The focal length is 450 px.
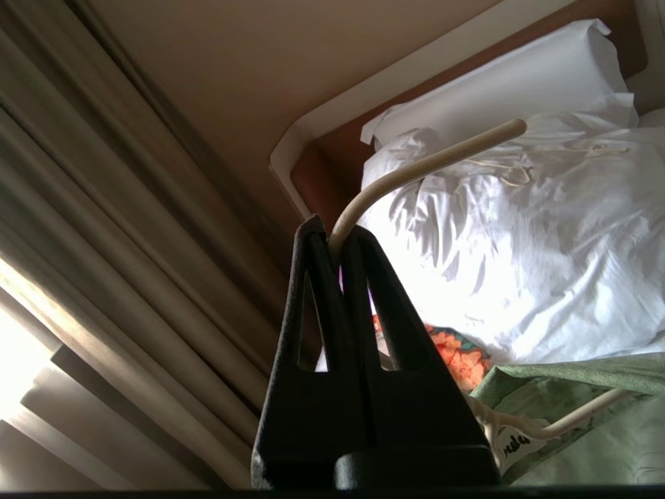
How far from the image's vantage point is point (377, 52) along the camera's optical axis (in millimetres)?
1652

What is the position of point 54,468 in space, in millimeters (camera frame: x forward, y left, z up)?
(1389, 914, -719)

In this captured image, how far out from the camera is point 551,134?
4.015ft

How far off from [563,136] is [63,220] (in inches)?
61.90

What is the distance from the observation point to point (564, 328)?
93.1 cm

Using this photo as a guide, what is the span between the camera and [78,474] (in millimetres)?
1431

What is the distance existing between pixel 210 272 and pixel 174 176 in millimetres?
442

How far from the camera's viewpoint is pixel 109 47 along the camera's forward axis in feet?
6.13

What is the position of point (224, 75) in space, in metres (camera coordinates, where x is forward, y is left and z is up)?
(1.838, 0.454, 0.731)

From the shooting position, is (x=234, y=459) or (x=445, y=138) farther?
(x=234, y=459)

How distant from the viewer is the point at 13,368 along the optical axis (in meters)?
1.38

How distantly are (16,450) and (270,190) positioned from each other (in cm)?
141.7

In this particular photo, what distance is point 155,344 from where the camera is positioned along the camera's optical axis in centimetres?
161.7

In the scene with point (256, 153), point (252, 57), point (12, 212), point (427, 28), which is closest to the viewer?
point (12, 212)

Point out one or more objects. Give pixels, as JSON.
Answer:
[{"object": "hanger", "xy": [412, 174]}]

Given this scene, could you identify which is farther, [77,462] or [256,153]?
[256,153]

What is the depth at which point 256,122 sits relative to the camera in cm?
194.2

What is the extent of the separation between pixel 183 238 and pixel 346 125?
826 mm
